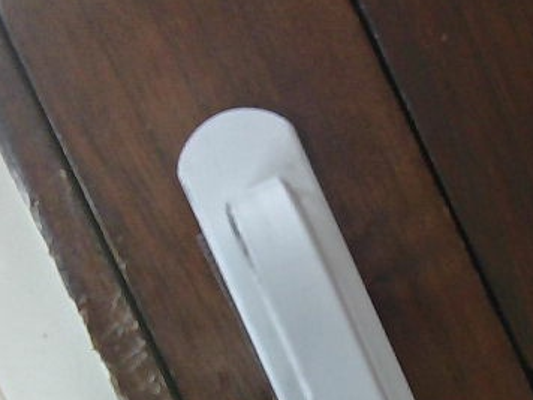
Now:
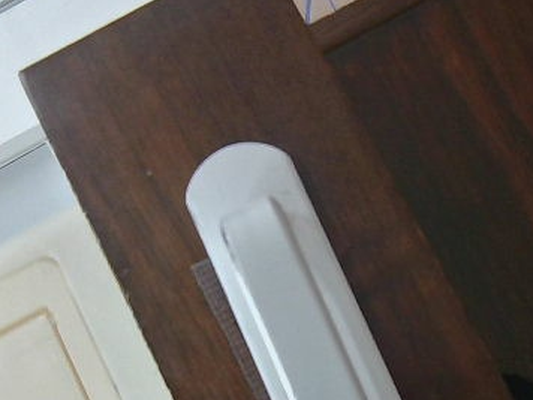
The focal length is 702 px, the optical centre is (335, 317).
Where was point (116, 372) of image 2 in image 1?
out of view
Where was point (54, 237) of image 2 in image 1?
out of view
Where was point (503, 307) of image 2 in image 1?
out of view
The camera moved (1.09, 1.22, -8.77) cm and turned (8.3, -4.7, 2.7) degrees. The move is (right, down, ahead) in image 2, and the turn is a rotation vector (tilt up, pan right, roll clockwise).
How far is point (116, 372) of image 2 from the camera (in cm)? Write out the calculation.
Match in image 1: out of view, so can't triangulate
Estimated depth ≈ 26.6 cm
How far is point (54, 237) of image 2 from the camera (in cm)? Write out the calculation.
Match in image 1: out of view, so can't triangulate
Estimated depth ≈ 27.4 cm
